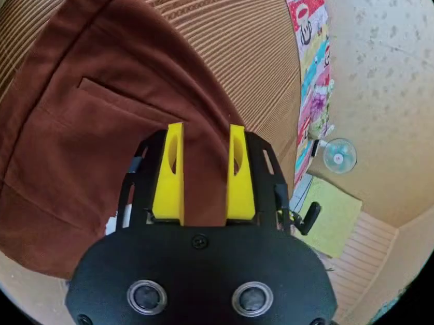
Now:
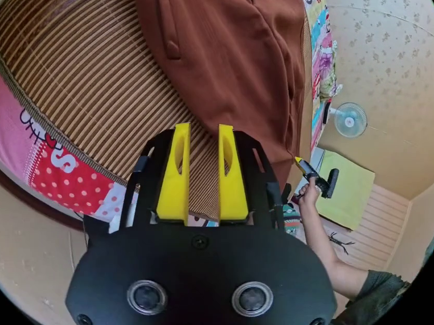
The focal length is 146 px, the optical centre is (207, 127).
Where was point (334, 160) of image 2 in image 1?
[321, 188]
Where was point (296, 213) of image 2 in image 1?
hidden
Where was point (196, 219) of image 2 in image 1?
hidden
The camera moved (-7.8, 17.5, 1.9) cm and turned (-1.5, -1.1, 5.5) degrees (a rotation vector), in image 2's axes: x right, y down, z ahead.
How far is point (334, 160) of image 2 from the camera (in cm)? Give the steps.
Same point in image 1: (321, 188)
Lens distortion: too large to triangulate
Depth by eye ≈ 152.0 cm
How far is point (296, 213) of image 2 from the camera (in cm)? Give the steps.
Same point in image 1: hidden, so can't triangulate
Depth by eye ≈ 72.4 cm
